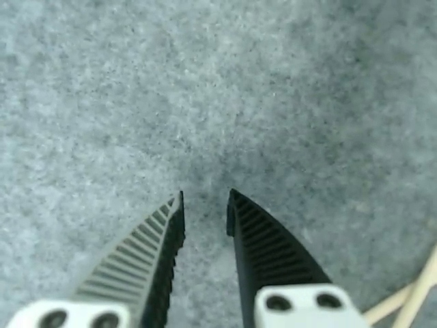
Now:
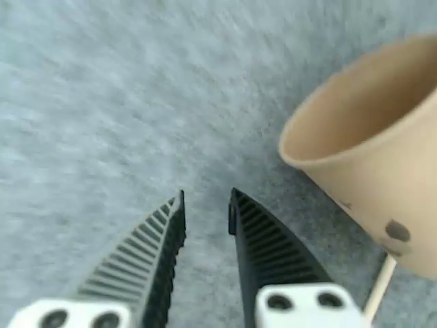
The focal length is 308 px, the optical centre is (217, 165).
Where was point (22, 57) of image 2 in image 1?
out of view
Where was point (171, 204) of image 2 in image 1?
on the gripper
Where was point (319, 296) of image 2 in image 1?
on the gripper
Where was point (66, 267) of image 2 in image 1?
[108, 72]
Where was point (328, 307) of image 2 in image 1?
on the gripper
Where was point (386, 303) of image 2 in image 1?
out of view
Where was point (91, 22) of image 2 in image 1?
out of view
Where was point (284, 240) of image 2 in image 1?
on the gripper
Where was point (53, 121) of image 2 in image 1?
out of view
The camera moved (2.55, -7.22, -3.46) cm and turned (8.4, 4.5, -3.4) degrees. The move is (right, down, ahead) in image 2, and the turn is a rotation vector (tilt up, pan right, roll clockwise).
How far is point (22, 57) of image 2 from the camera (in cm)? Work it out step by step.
In image 1: out of view, so can't triangulate
Depth ≈ 14.3 cm
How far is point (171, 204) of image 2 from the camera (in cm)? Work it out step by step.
In image 1: it moves with the camera, so can't triangulate
Depth ≈ 11.7 cm
